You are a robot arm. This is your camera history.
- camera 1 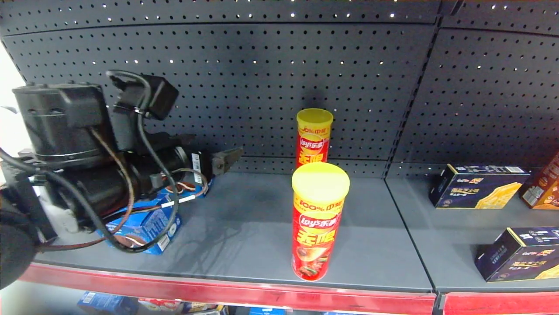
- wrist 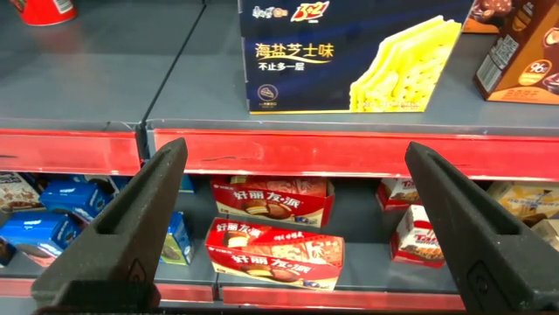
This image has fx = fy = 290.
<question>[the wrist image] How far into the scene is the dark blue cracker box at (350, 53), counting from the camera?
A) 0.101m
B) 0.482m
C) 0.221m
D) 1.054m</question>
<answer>C)</answer>
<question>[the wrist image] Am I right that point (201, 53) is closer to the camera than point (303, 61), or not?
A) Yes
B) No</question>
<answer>B)</answer>
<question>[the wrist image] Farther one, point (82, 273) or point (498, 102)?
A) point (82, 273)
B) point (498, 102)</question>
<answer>B)</answer>
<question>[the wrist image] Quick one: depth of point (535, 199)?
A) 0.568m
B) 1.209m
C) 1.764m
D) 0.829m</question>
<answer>A)</answer>
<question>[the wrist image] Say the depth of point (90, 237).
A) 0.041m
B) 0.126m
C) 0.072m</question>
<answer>C)</answer>
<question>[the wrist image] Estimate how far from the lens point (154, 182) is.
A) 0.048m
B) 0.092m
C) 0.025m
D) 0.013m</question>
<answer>B)</answer>
